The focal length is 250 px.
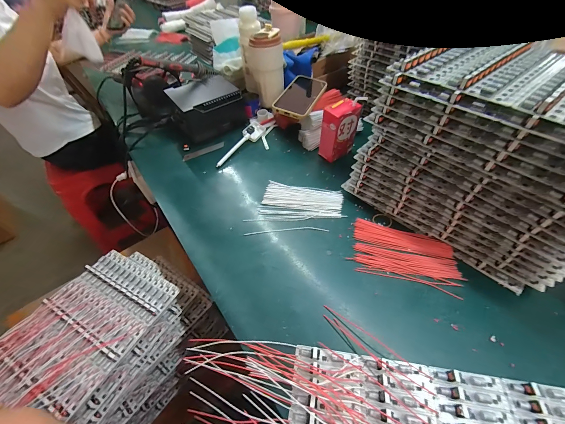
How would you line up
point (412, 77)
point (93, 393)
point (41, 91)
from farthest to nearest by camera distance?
point (41, 91)
point (93, 393)
point (412, 77)

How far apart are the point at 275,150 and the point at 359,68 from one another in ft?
0.916

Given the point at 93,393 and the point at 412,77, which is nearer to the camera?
the point at 412,77

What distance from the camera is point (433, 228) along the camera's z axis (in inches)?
14.95

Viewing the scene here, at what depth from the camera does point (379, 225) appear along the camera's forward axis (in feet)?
1.342

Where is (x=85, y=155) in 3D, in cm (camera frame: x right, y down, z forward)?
(-71.1, -20.5, 89.0)

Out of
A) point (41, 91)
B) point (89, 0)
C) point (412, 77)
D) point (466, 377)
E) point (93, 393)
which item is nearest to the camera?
point (466, 377)

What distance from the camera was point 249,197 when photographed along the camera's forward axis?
0.464 metres

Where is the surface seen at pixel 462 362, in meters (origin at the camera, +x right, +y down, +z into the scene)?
(0.207, 0.173, 0.284)

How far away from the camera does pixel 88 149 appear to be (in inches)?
34.79

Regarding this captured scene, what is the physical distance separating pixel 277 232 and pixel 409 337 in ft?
0.756

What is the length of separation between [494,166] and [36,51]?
0.809 metres

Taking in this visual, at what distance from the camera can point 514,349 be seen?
291 millimetres

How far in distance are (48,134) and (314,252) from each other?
0.890 metres

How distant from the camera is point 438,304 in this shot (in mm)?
329

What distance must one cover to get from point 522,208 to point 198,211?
46.6cm

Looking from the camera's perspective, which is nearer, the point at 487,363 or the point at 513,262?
the point at 487,363

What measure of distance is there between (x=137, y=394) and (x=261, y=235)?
0.373 m

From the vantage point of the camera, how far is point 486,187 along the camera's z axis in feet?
1.038

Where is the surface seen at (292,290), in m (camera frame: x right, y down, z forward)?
(0.014, 0.110, 0.346)

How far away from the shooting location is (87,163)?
36.04 inches

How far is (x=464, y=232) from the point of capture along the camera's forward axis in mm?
350

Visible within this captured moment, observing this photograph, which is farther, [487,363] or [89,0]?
[89,0]
